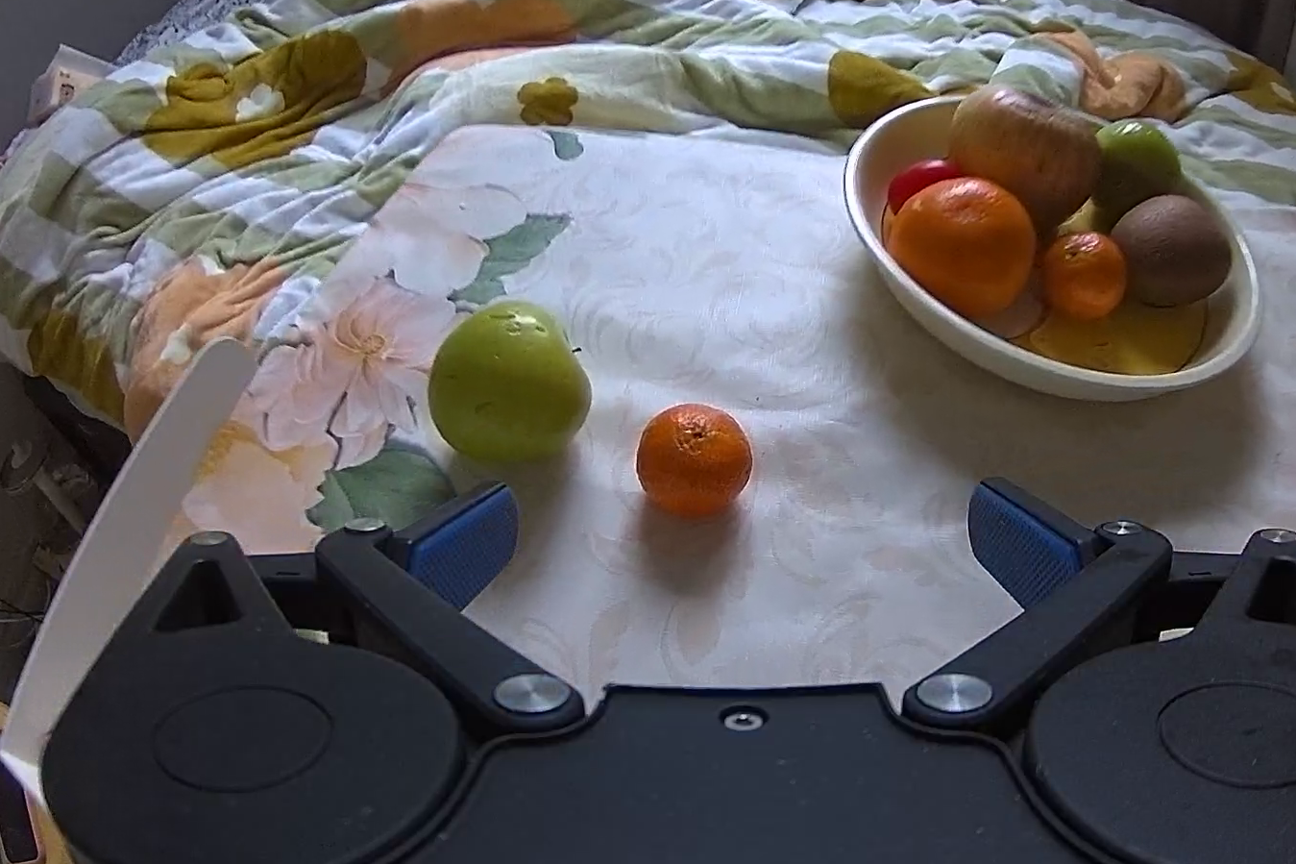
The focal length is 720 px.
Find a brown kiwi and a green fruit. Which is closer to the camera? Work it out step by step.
Brown kiwi: pixel (1178, 254), depth ≈ 26.1 cm
Green fruit: pixel (505, 380), depth ≈ 20.9 cm
Comparison: 20.9 < 26.1
Answer: green fruit
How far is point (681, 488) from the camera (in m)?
0.209
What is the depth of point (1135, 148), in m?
0.293
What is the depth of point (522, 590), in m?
0.202
